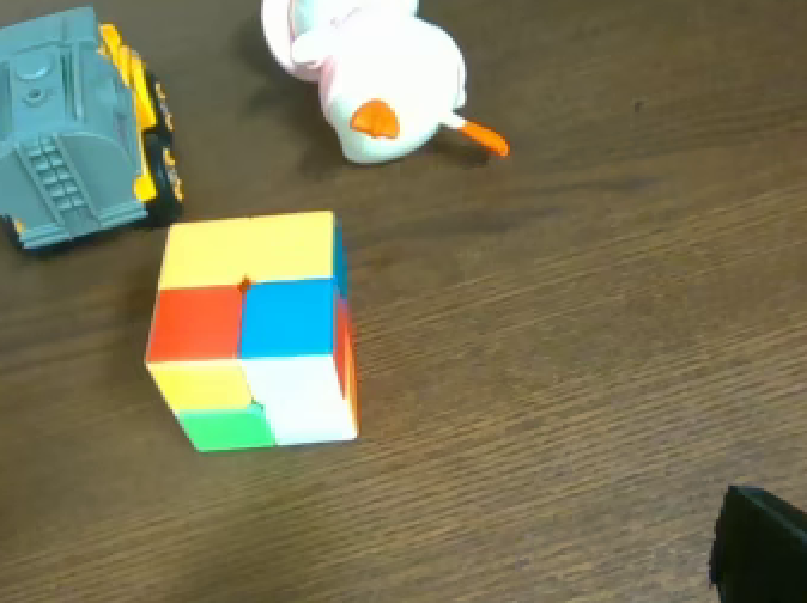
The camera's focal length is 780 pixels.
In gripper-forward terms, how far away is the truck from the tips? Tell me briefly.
The truck is 17.5 cm ahead.
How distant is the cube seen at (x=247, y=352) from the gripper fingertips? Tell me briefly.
10.6 cm from the fingertips.
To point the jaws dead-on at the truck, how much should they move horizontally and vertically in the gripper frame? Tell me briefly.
Translate 7.4 cm to the left and 0.4 cm up.
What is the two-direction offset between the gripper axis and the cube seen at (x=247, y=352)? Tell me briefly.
Go 1.3 cm to the left and 3.5 cm down.
